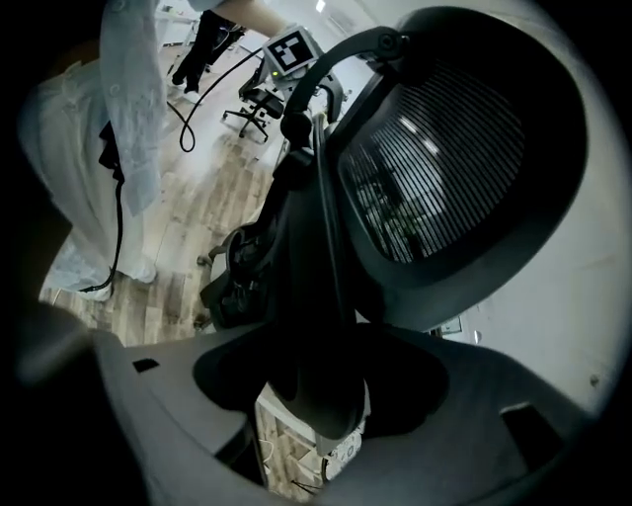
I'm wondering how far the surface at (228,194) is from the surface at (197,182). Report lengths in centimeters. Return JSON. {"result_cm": 27.3}
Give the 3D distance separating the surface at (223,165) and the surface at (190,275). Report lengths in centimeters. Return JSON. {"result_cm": 100.9}
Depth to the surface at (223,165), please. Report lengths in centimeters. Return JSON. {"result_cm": 112.1}
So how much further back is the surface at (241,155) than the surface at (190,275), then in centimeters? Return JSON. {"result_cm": 57.5}
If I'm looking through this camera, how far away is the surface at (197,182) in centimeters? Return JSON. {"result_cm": 90.3}
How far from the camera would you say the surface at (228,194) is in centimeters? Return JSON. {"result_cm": 109.8}
